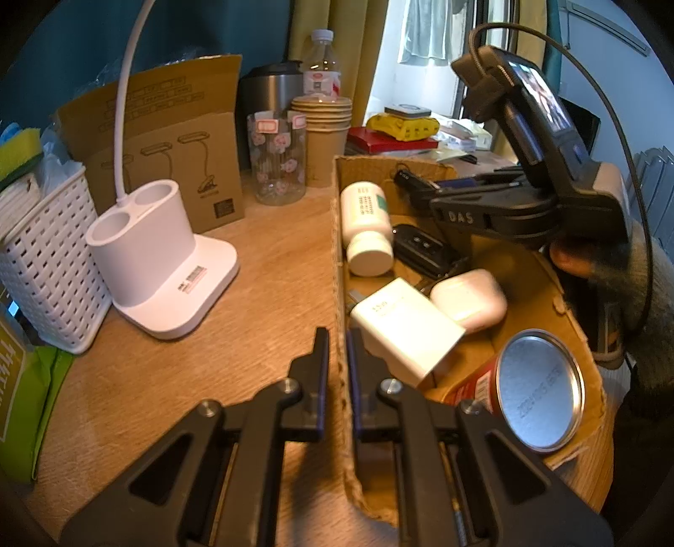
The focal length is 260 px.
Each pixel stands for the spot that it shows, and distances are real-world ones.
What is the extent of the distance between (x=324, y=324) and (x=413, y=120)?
39.6 cm

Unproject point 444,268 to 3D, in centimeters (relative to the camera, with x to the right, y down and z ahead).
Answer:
(8.4, -0.3, 18.7)

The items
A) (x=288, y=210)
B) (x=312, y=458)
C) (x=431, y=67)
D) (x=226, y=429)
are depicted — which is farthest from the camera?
(x=431, y=67)

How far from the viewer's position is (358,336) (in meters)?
0.109

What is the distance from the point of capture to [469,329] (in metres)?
0.147

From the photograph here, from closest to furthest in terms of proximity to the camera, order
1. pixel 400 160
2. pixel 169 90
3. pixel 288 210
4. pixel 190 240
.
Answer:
pixel 169 90 → pixel 190 240 → pixel 400 160 → pixel 288 210

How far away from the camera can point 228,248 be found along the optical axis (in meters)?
0.208

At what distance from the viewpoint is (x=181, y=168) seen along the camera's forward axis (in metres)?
0.191

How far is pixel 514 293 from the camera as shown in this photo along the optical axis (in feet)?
0.473

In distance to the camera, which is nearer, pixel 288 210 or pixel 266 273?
pixel 266 273

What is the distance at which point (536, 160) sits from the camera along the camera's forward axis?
0.086 metres

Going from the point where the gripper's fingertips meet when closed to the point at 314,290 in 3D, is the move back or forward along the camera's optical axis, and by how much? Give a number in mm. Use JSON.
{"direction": "forward", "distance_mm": 66}

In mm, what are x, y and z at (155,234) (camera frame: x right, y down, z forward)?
(-131, -27, 154)

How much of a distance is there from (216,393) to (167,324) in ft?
0.194

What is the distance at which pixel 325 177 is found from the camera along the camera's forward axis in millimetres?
315

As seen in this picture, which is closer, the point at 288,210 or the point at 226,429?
the point at 226,429

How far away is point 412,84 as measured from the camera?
1.620m

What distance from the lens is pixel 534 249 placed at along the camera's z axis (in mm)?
106

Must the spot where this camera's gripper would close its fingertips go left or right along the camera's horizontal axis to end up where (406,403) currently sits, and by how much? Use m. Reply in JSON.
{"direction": "right", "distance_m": 0.022}

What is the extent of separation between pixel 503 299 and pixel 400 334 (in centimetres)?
7.9

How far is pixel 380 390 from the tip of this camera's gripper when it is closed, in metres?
0.057

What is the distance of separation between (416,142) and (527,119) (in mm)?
382

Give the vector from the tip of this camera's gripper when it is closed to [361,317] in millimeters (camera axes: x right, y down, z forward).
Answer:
(15, -9, 13)

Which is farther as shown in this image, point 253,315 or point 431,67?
point 431,67

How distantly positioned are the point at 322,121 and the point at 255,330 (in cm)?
23.2

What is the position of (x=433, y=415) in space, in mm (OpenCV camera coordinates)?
(31, 46, 69)

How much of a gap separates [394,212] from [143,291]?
0.250 m
